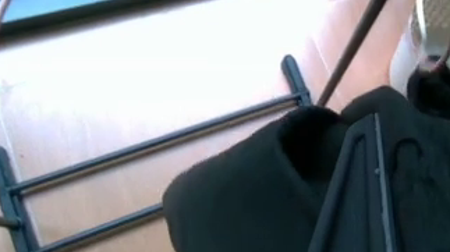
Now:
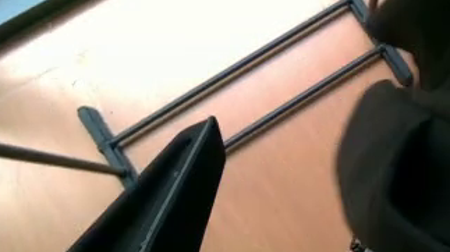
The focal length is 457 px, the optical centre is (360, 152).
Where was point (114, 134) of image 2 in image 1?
[19, 180]
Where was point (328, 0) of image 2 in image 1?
[278, 91]
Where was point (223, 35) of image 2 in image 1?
[166, 102]
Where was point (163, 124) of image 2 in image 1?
[77, 180]
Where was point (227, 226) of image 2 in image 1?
out of view
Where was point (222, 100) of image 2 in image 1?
[147, 168]
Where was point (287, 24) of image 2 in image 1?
[234, 105]
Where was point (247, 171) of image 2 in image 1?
[156, 246]
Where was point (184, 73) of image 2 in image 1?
[115, 130]
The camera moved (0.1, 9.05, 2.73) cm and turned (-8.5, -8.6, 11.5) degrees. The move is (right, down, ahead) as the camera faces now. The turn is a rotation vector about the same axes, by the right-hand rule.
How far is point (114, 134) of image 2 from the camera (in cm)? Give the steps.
Same point in image 1: (19, 180)
Lens distortion: too large to triangulate
Depth by eye ≈ 120.7 cm
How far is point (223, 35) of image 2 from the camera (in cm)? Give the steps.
Same point in image 1: (166, 102)
Lens distortion: small
With the camera's turn undone = (166, 102) rotated by (8.5, 8.6, -11.5) degrees = (227, 69)
Shift in y = 69 − 35 = 34 px
Pixels from centre = 69 − 152 = -83 px
Depth = (focal length × move down − pixels from centre × move ahead) ÷ shift = (457 × 9.05 − (-83) × 2.73) ÷ 34 = (4135.85 − (-226.59)) ÷ 34 = 4362.44 ÷ 34 = 128.3 cm
